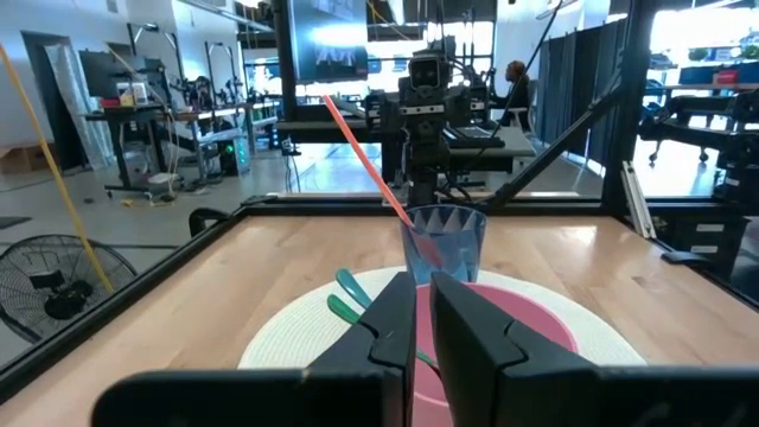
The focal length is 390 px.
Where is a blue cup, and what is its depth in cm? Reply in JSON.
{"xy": [444, 239], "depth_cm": 36.2}
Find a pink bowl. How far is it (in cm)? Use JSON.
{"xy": [528, 312], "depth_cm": 30.9}
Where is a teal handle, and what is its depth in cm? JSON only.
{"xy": [346, 280], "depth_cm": 30.6}
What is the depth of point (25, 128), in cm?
492.3
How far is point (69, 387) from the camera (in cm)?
33.7
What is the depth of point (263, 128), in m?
5.60
